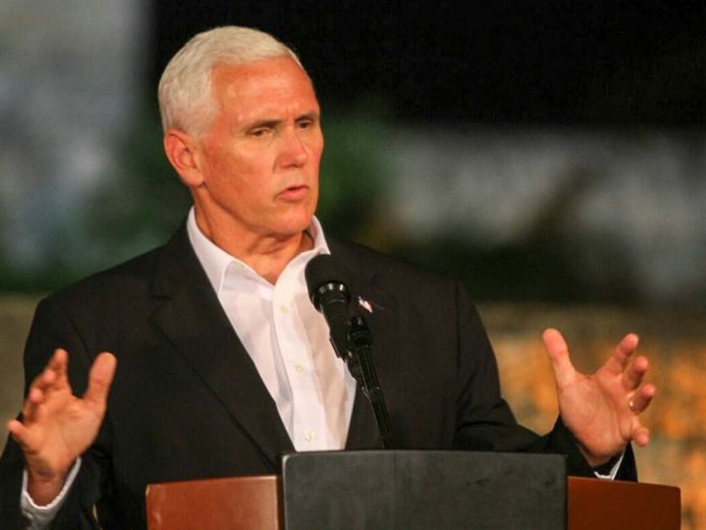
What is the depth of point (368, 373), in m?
4.738
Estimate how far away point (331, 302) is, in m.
5.059
